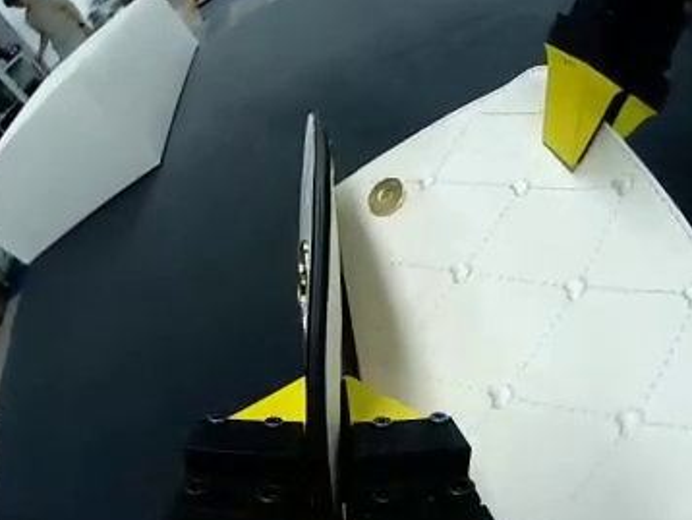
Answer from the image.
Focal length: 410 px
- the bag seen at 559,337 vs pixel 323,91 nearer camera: the bag seen at 559,337
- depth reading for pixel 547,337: 12.4 centimeters
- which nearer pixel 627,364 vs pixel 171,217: pixel 627,364
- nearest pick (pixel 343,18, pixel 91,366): pixel 91,366
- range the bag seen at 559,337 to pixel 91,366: 33.5 centimeters
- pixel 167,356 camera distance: 25.7 centimeters
